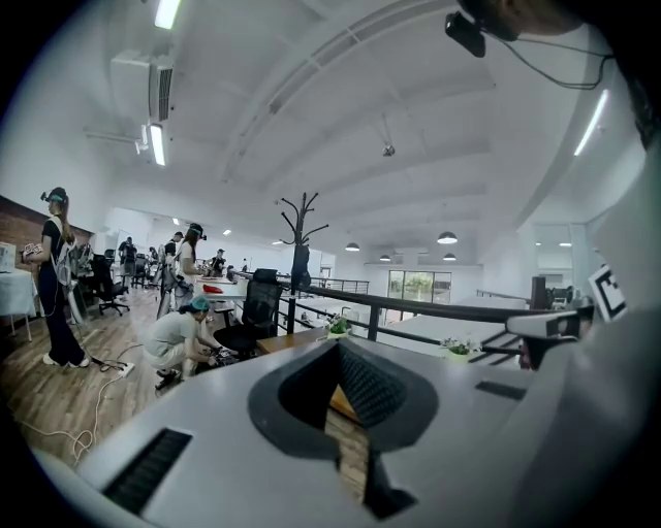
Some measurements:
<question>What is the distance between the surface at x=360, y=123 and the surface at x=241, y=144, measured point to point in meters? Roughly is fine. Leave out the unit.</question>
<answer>2.2</answer>
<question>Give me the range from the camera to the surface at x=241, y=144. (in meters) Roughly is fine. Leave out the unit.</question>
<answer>2.3</answer>
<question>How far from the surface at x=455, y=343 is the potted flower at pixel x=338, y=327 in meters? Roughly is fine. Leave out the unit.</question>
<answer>0.6</answer>
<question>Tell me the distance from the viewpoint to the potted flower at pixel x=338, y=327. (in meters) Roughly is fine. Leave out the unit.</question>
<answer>0.8</answer>
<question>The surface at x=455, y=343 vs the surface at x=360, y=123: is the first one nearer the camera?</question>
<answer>yes</answer>
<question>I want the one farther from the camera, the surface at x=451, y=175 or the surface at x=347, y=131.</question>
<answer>surface at x=451, y=175</answer>
